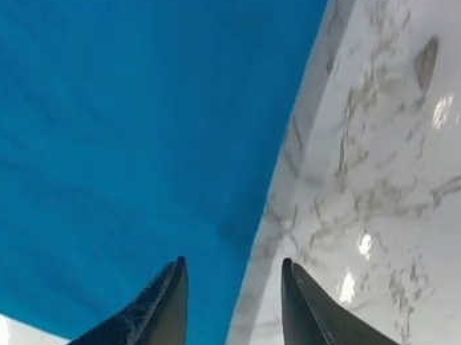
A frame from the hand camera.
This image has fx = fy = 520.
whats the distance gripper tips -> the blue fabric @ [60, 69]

8.7 cm

